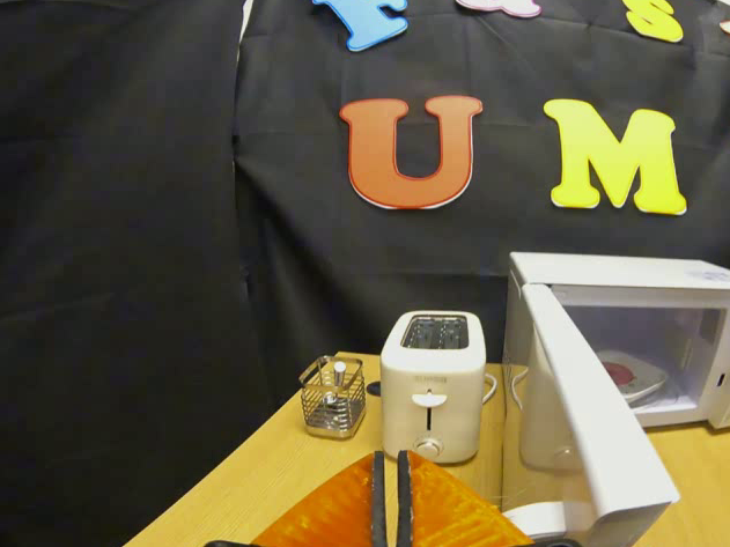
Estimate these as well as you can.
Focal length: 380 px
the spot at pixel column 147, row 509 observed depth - 583 mm
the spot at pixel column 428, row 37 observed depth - 710 mm
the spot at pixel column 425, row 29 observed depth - 709 mm
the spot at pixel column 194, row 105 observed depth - 690 mm
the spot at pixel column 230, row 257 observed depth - 803 mm
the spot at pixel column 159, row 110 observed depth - 628 mm
